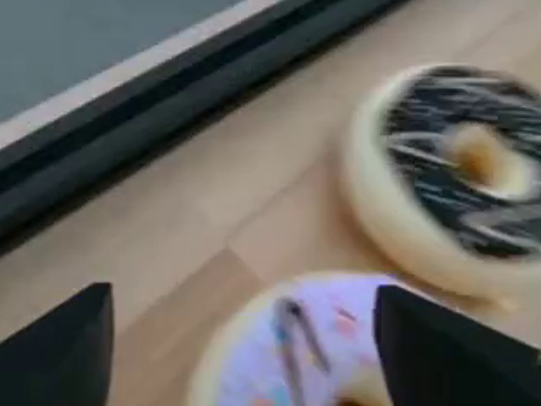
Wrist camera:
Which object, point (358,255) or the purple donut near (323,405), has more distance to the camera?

point (358,255)

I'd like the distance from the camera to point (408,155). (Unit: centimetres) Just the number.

16.5

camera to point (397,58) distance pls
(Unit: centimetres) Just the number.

22.7

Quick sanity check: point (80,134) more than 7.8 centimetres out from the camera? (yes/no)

Yes

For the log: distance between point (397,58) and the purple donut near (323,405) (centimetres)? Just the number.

14.9

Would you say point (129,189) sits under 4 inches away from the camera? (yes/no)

No

